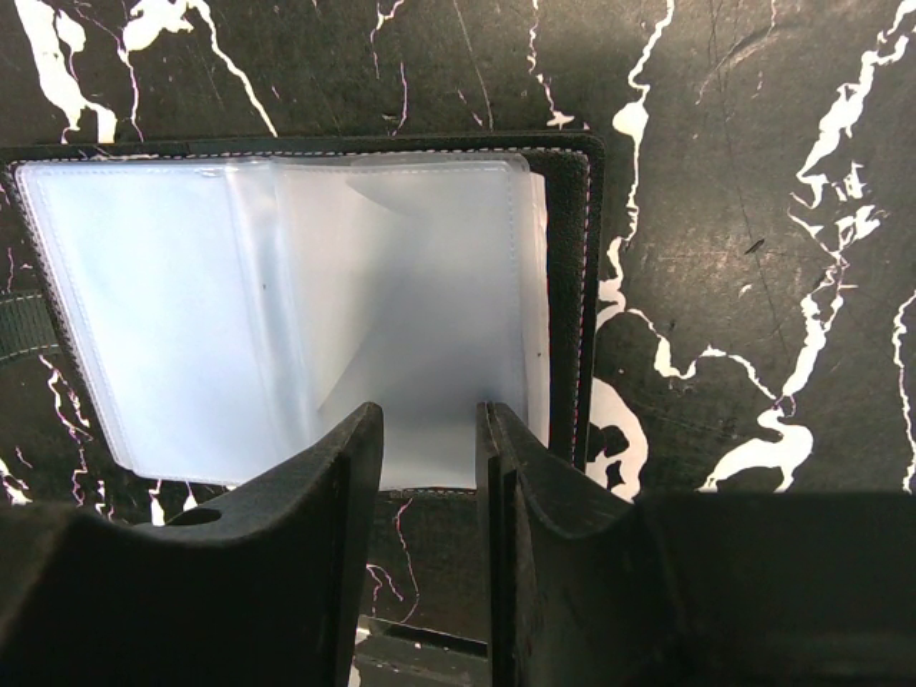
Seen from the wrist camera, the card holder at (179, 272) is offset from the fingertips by 0.064 m left.
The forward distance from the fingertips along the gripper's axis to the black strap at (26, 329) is 0.040 m.
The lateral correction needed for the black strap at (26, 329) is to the left.
